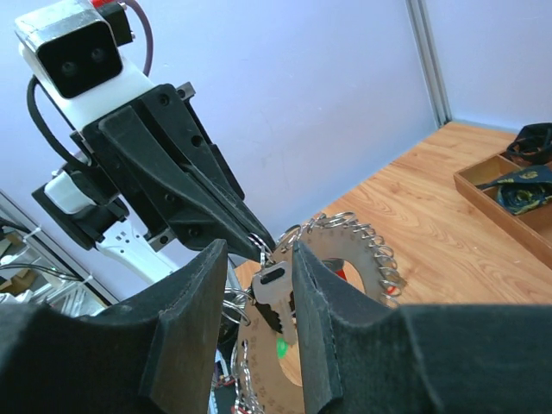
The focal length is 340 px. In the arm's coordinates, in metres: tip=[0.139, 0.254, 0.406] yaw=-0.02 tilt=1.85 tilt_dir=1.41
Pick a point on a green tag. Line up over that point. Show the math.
Green tag: at (280, 345)
Going straight down, the gripper lands: below the image
Error right in the image ~ -0.024 m
Error up in the image ~ 0.008 m
Image right, in the arm's axes = (cos(yaw), sin(yaw)) = (cos(-0.02), sin(-0.02)) = (1.000, -0.020)
Image up, in the arm's axes = (-sin(yaw), cos(yaw)) = (0.020, 1.000)
Move = error right * image right + error up * image up = -0.024 * (1.000, -0.020) + 0.008 * (0.020, 1.000) = (-0.024, 0.008) m
Target = tip + move = (0.139, 0.254) + (-0.024, 0.008) = (0.115, 0.262) m
Length of the move = sqrt((-0.024)**2 + 0.008**2) = 0.025 m
Lined up to begin with (within 0.02 m)? 0.025 >= 0.02, so no
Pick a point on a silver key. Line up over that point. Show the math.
Silver key: at (272, 286)
Going straight down, the gripper lands: below the image
Error right in the image ~ -0.010 m
Error up in the image ~ 0.015 m
Image right, in the arm's axes = (cos(yaw), sin(yaw)) = (cos(-0.02), sin(-0.02)) = (1.000, -0.020)
Image up, in the arm's axes = (-sin(yaw), cos(yaw)) = (0.020, 1.000)
Move = error right * image right + error up * image up = -0.010 * (1.000, -0.020) + 0.015 * (0.020, 1.000) = (-0.010, 0.015) m
Target = tip + move = (0.139, 0.254) + (-0.010, 0.015) = (0.129, 0.269) m
Length of the move = sqrt((-0.010)**2 + 0.015**2) = 0.018 m
Lined up to begin with (within 0.02 m)? 0.018 < 0.02, so yes
